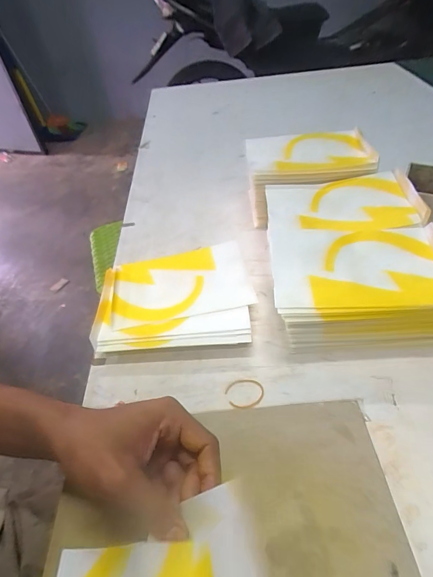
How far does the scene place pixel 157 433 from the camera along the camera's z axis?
0.25m

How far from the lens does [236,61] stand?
5.976 ft

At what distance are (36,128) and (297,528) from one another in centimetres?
289.1

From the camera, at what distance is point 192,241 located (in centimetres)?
56.8

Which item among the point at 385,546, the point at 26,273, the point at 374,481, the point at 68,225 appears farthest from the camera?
the point at 68,225

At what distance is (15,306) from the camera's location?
56.80 inches

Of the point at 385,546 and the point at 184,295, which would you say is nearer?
the point at 385,546

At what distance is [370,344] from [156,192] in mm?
482

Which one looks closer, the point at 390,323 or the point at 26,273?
the point at 390,323

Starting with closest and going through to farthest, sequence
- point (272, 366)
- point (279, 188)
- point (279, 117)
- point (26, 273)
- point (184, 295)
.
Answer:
1. point (272, 366)
2. point (184, 295)
3. point (279, 188)
4. point (279, 117)
5. point (26, 273)

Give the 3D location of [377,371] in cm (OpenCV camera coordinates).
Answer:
(17.2, 8.9, 36.5)

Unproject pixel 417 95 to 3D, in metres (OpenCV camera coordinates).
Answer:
(0.506, -0.487, 0.864)

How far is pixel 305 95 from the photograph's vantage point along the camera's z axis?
1.02 metres

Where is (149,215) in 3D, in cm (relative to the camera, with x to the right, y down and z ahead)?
(-12.1, -13.2, 61.5)

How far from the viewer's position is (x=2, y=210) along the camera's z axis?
2028mm

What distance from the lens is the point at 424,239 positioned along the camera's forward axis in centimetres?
38.3

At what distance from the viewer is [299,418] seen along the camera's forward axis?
0.34 m

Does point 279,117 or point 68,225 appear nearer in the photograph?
point 279,117

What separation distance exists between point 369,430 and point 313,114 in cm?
97.3

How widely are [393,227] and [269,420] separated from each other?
0.856 ft

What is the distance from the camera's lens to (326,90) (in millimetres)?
1008

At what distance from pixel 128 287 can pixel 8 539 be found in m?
0.29

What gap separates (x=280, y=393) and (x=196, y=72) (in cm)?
205.3
